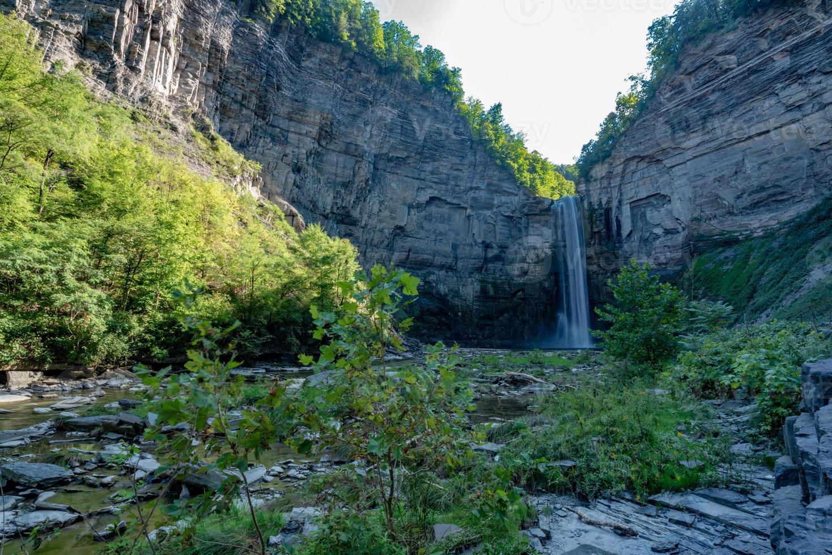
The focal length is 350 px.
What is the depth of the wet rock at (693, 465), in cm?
409.0
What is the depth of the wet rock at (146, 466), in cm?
498.4
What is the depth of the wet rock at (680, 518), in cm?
324.2
